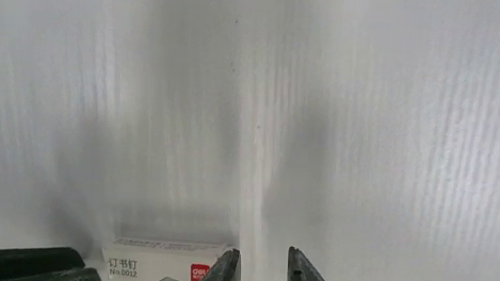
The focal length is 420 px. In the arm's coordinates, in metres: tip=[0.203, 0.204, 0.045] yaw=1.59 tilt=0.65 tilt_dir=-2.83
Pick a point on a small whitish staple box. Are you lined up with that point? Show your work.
Small whitish staple box: pixel (157, 268)
Where the gripper would land if lowered straight down: (279, 232)
Offset right in the image ≈ -0.051 m
Offset up in the image ≈ -0.016 m
Image right, in the arm's axes = (cos(yaw), sin(yaw)) = (cos(1.59), sin(1.59)) = (-0.019, 1.000)
Image up, in the arm's axes = (-sin(yaw), cos(yaw)) = (-1.000, -0.019)
Move = offset right × image right + offset up × image up = -0.051 × (-0.019, 1.000) + (-0.016) × (-1.000, -0.019) = (0.017, -0.051) m
New position = tip + move = (0.203, 0.204) + (0.017, -0.051) = (0.220, 0.153) m
Distance to move = √(0.017² + (-0.051)²) = 0.054 m
Lined up (within 0.02 m)? 0.054 ≥ 0.02, so no
